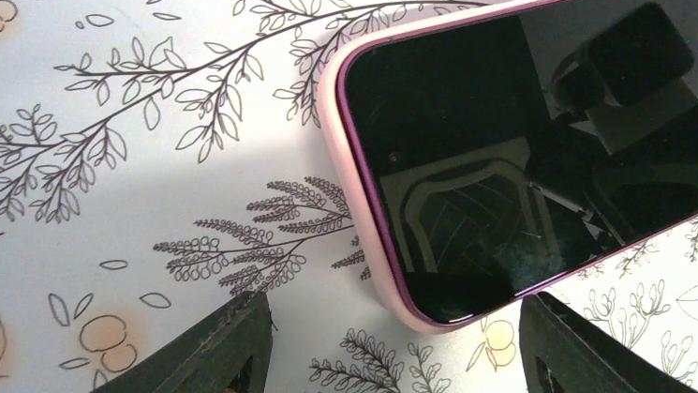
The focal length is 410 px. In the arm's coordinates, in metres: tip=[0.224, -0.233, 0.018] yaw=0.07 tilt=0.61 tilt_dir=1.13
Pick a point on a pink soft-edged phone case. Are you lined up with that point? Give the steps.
Pink soft-edged phone case: pixel (359, 184)
Going straight down, the gripper lands at: (394, 311)
Gap right in the picture ≈ -0.009 m
Gap up in the picture ≈ 0.031 m
Picture right, in the arm's axes = (cos(yaw), sin(yaw)) = (cos(0.07), sin(0.07)) = (0.998, 0.070)
Picture up, in the arm's axes = (-sin(yaw), cos(yaw)) = (-0.070, 0.998)
Move = gap right × picture right + gap up × picture up = -0.009 × (0.998, 0.070) + 0.031 × (-0.070, 0.998) = (-0.011, 0.030) m
New position = tip + move = (0.224, -0.233) + (-0.011, 0.030) = (0.213, -0.203) m
Distance to move = √((-0.011)² + 0.030²) = 0.032 m
Lined up (within 0.02 m)? 0.032 ≥ 0.02, so no
